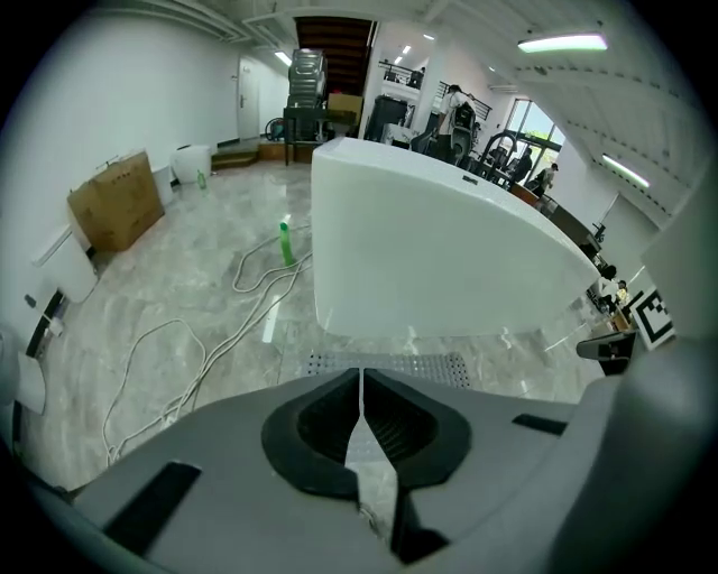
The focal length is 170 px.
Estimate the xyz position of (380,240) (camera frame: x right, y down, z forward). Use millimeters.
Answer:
(39, -85, 320)

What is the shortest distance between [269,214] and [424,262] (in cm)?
118.0

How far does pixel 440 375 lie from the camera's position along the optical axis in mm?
573

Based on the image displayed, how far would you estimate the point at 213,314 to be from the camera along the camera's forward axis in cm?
55.9

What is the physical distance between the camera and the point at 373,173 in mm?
220

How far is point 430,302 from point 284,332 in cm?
52.0

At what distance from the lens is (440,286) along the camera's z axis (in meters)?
0.44

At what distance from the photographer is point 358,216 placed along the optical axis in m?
0.28

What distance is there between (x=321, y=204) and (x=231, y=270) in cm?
71.9

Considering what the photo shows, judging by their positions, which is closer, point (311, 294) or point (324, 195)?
point (324, 195)

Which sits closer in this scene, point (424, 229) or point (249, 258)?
point (424, 229)

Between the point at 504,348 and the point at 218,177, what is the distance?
328.6 cm

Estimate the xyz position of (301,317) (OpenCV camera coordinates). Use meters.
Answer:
(-0.233, 0.133, 0.636)

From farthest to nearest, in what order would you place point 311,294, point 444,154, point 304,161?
point 304,161
point 444,154
point 311,294

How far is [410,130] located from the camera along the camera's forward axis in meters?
1.80

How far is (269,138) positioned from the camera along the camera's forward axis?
2.46 meters

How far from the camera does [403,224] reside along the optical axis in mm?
293

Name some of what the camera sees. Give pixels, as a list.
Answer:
- grey strip (386,364)
